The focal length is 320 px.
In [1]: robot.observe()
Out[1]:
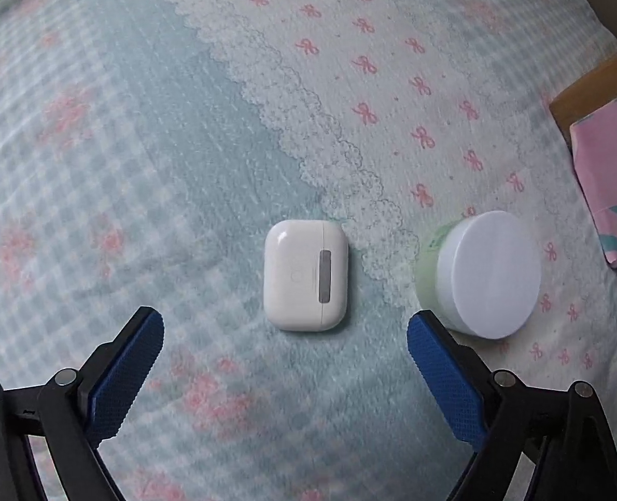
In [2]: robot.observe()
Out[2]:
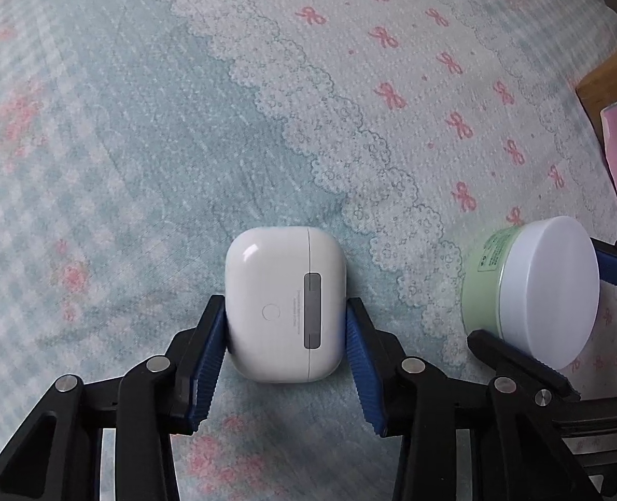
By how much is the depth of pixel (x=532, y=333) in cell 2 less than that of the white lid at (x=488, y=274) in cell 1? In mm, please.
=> 43
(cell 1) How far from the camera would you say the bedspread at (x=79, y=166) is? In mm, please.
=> 163
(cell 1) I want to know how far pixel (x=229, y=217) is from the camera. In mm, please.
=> 172
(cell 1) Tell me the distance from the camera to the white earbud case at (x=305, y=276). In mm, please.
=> 160
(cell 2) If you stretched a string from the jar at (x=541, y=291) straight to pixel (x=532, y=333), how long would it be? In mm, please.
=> 17
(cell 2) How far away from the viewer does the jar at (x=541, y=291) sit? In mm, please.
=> 106
